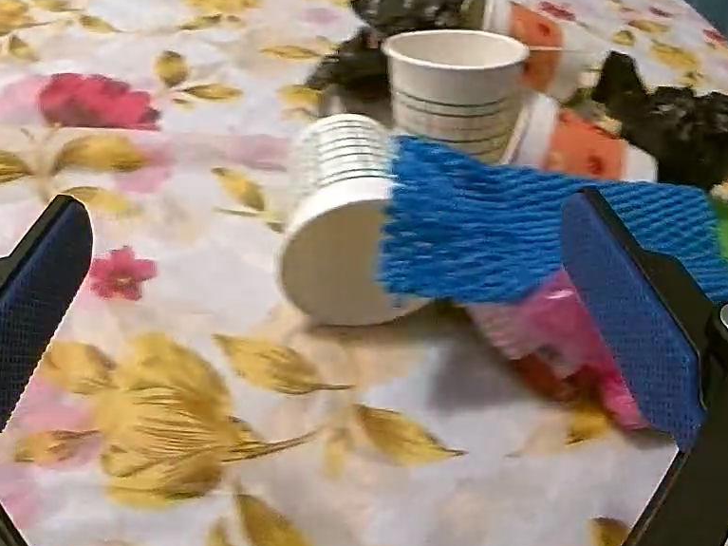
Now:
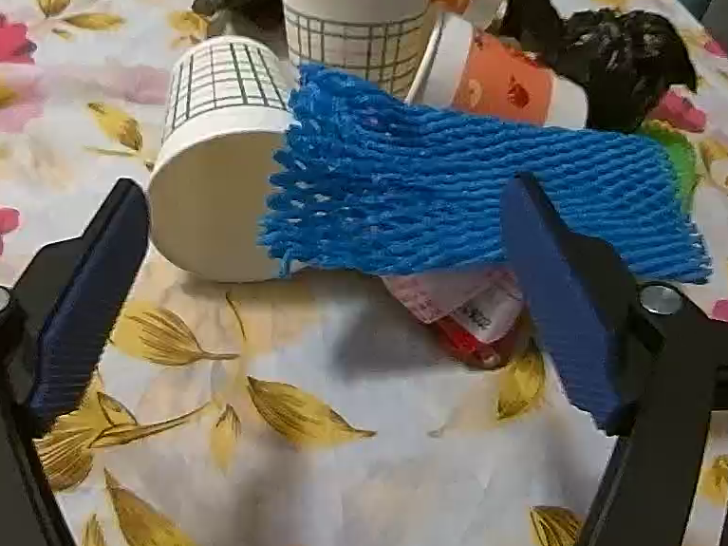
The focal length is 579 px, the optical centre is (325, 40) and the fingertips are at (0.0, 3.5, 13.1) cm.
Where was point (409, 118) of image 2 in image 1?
[491, 177]
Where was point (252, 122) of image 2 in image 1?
[375, 191]
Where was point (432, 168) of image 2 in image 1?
[513, 217]
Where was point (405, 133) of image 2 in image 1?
[489, 189]
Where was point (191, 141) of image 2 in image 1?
[323, 207]
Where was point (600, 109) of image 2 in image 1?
[668, 174]
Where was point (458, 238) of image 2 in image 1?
[539, 270]
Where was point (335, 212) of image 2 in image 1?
[434, 254]
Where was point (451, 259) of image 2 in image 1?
[533, 288]
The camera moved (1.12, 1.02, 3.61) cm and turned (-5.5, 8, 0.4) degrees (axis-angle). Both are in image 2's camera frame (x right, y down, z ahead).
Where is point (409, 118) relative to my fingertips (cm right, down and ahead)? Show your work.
In image 1: (491, 177)
Lens distortion: small
With the camera's turn undone = (491, 177) rotated by (5.5, -8, -0.4) degrees = (405, 115)
Shift in x = 405 - 409 = -4 px, too small to triangulate
Depth by eye ≈ 19.2 cm
Right of the camera = (x - centre x) · depth / focal length = (409 - 325) · 19.2 / 579 = 2.8 cm
Down from the camera = (y - centre y) · depth / focal length = (118 - 40) · 19.2 / 579 = 2.6 cm
From the fingertips = (right, down, depth) - fingertips = (2.8, 2.6, 19.2) - (0.0, 3.5, 13.1) = (2.8, -0.9, 6.1) cm
Is that point where the fingertips would close? no
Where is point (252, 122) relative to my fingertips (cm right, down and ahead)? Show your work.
In image 1: (375, 191)
Lens distortion: small
With the camera's turn undone = (375, 191) rotated by (5.5, -8, -0.4) degrees = (295, 132)
Shift in x = 295 - 252 = 43 px
Pixels from centre = 295 - 325 = -30 px
Depth = (focal length · move right - pixels from centre · move ahead) / shift = (579 · 1.12 - (-30) · 3.61) / 43 = (648.48 - (-108.3)) / 43 = 756.78 / 43 = 17.6 cm
Right of the camera = (x - centre x) · depth / focal length = (252 - 325) · 17.6 / 579 = -2.2 cm
Down from the camera = (y - centre y) · depth / focal length = (122 - 40) · 17.6 / 579 = 2.5 cm
From the fingertips = (right, down, depth) - fingertips = (-2.2, 2.5, 17.6) - (0.0, 3.5, 13.1) = (-2.2, -1.0, 4.5) cm
Is that point where the fingertips would close? no
